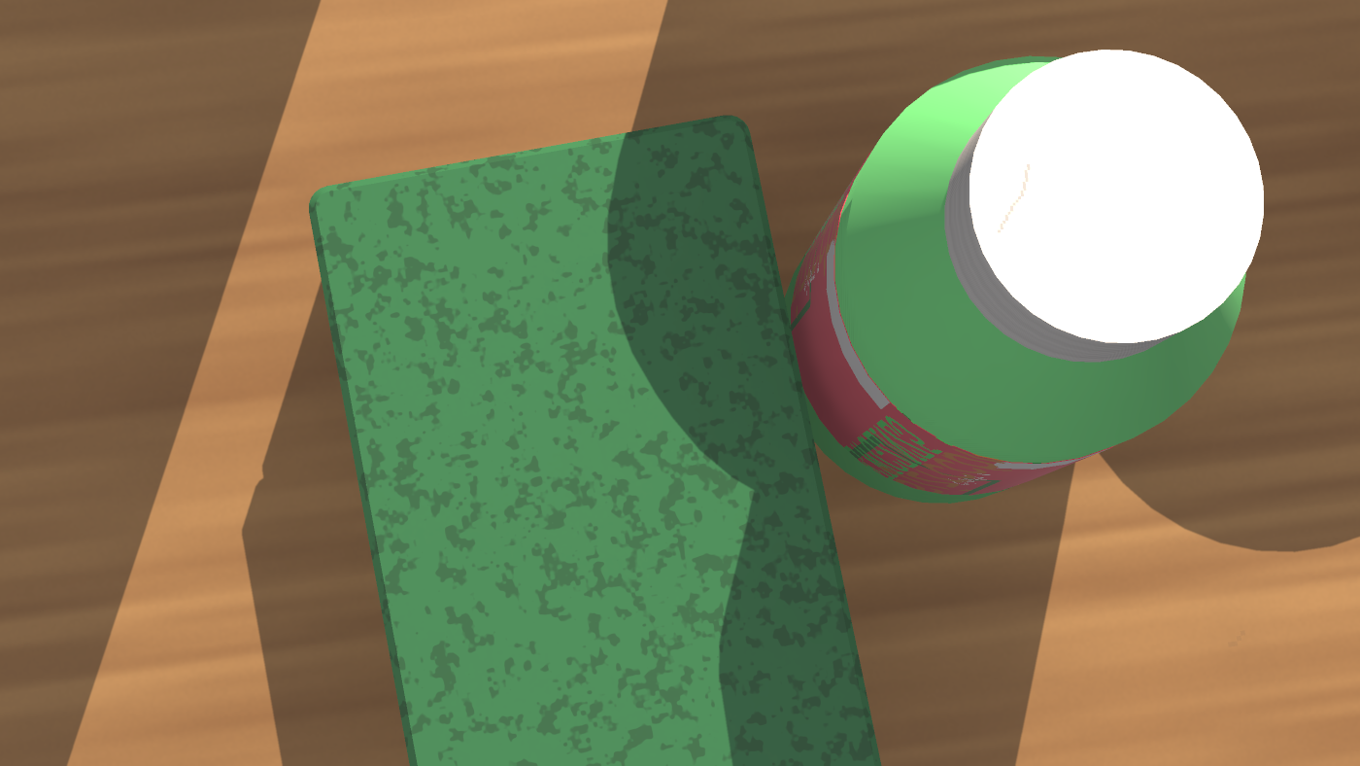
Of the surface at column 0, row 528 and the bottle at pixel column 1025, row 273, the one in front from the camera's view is the bottle at pixel column 1025, row 273.
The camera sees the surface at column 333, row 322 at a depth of 0.279 meters.
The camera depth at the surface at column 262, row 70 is 0.316 meters.
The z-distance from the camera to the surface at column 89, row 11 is 0.315 meters.
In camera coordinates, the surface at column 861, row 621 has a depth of 0.311 meters.
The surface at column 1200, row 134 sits 0.222 meters from the camera.
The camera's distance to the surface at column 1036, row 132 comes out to 0.221 meters.
